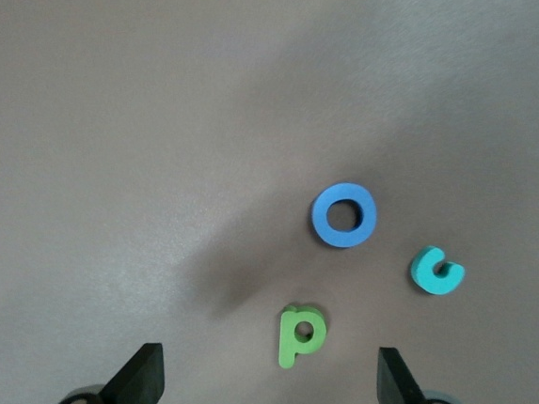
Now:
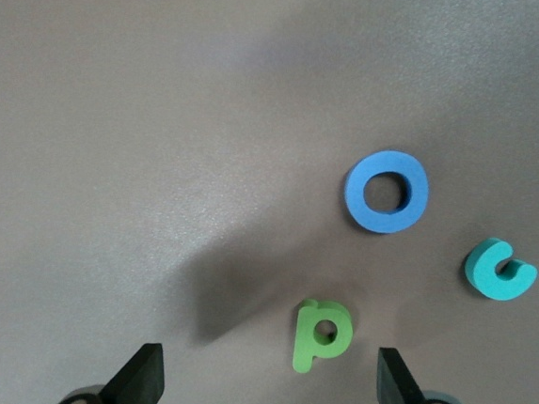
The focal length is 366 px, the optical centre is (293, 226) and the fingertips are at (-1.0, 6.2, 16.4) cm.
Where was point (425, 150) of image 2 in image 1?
[371, 181]
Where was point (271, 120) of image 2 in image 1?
[250, 163]
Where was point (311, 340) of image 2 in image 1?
[293, 339]
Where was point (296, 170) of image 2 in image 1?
[272, 201]
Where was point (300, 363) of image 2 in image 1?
[284, 360]
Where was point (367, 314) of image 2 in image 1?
[336, 314]
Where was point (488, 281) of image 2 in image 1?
[429, 280]
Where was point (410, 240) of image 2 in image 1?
[366, 252]
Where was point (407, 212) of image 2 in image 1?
[362, 230]
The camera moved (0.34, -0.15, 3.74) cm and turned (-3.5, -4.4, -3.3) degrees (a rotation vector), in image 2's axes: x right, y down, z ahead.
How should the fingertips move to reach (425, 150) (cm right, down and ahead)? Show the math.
In image 1: (371, 181)
Lens distortion: small
Corrected for the turn = (371, 181) rotated by (3.5, 4.4, 3.3) degrees = (405, 163)
Disparity in x = 405 - 425 = -20 px
Pixels from centre = 405 - 293 = 112 px
Depth = (focal length * move right - pixels from centre * move ahead) / disparity = (366 * 0.34 - 112 * 3.74) / (-20) = (124.44 - 418.88) / (-20) = -294.44 / (-20) = 14.7 cm
Right of the camera = (x - centre x) * depth / focal length = (425 - 293) * 14.7 / 366 = 5.3 cm
Down from the camera = (y - centre y) * depth / focal length = (150 - 226) * 14.7 / 366 = -3.1 cm
Offset = (right, down, depth) - fingertips = (5.3, -3.1, 14.7) - (-1.0, 6.2, 16.4) = (6.3, -9.3, -1.7) cm
Would closing now pinch that exact spot? no
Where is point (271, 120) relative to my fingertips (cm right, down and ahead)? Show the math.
In image 1: (250, 163)
Lens distortion: small
Corrected for the turn = (250, 163) rotated by (3.5, 4.4, 3.3) degrees = (282, 139)
Disparity in y = 139 - 120 = 19 px
Pixels from centre = 139 - 226 = -87 px
Depth = (focal length * move down - pixels from centre * move ahead) / disparity = (366 * (-0.15) - (-87) * 3.74) / 19 = (-54.9 - (-325.38)) / 19 = 270.48 / 19 = 14.2 cm
Right of the camera = (x - centre x) * depth / focal length = (271 - 293) * 14.2 / 366 = -0.9 cm
Down from the camera = (y - centre y) * depth / focal length = (120 - 226) * 14.2 / 366 = -4.1 cm
Offset = (right, down, depth) - fingertips = (-0.9, -4.1, 14.2) - (-1.0, 6.2, 16.4) = (0.1, -10.3, -2.2) cm
Would closing now pinch that exact spot? no
